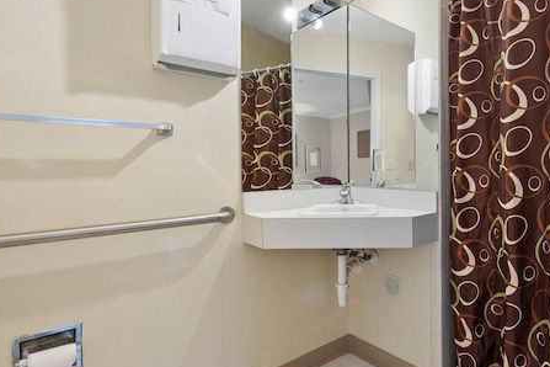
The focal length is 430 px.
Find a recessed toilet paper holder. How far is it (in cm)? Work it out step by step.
Position in the image: (44, 344)
Endpoints: (14, 363), (81, 331)
Span in pixels = √((81 − 14)² + (363 − 331)²) = 74 px
Actual span ≈ 16.6 cm
Distance = focal length × actual span ÷ span in pixels = 430 × 16.6 ÷ 74 = 96.5 cm
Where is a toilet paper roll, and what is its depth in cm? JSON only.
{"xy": [49, 363], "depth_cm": 91.2}
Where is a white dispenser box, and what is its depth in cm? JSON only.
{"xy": [195, 24], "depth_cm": 108.2}
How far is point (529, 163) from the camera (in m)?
1.054
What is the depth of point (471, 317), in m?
1.189
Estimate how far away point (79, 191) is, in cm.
98.9
